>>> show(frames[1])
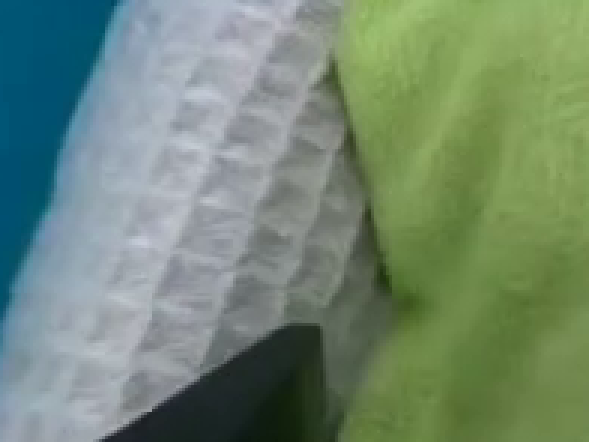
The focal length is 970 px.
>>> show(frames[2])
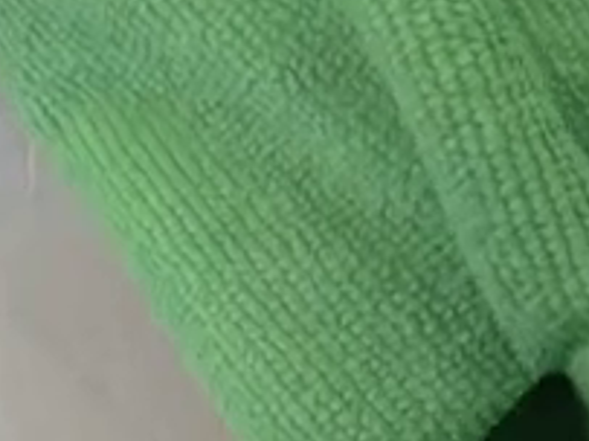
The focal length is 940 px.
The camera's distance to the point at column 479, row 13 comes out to 11.4 centimetres.
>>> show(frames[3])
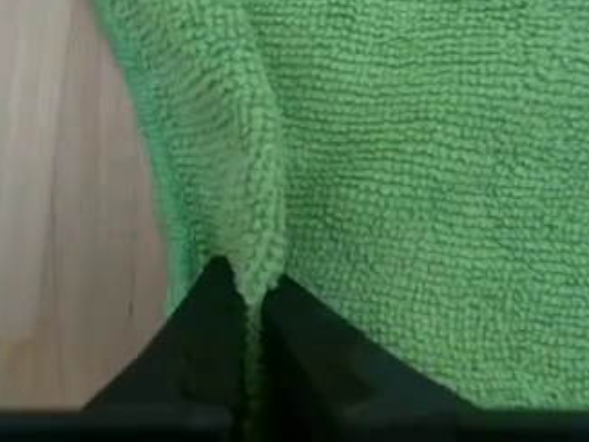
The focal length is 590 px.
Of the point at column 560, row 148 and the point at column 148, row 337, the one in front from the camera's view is the point at column 148, row 337.
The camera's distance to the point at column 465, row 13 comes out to 12.2 centimetres.
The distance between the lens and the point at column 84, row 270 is 10.1 centimetres.
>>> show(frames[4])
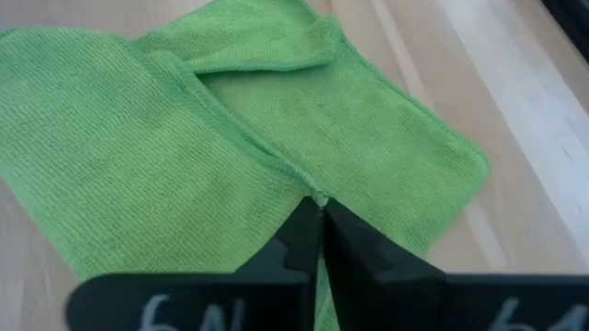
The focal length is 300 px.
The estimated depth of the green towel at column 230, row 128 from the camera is 15.1 centimetres.
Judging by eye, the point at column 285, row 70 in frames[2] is 13.0 centimetres from the camera.
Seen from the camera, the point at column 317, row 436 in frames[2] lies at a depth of 11.9 centimetres.
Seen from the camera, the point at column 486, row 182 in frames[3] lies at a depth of 12.2 centimetres.
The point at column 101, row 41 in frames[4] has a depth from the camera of 15.5 centimetres.
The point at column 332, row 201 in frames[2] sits 12.6 centimetres from the camera.
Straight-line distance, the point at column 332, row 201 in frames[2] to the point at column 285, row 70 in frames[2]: 1.9 centimetres.
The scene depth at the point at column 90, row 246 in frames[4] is 12.6 centimetres.
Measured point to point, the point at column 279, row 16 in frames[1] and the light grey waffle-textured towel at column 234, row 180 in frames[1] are 2.1 centimetres apart.
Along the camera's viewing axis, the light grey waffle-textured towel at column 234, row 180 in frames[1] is 11.5 centimetres out.
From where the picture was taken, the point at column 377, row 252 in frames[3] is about 11.7 centimetres away.
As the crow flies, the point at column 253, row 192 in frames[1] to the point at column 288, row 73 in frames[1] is 1.5 centimetres.
